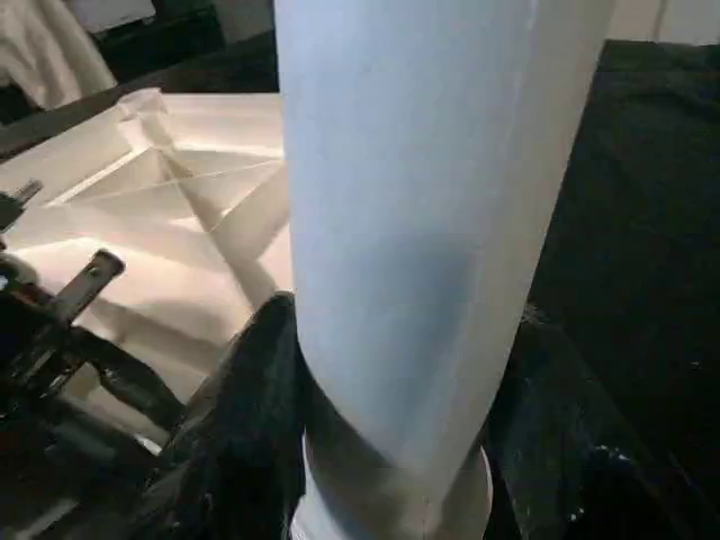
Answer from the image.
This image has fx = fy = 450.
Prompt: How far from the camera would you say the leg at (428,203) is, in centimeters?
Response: 5.2cm.

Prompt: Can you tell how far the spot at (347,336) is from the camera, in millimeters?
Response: 64mm.

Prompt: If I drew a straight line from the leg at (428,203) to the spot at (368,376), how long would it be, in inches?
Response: 1.1in.

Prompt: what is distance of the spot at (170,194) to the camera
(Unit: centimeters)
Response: 39.1cm.

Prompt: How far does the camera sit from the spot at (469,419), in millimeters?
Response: 72mm.

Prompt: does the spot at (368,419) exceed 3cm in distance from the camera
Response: Yes.

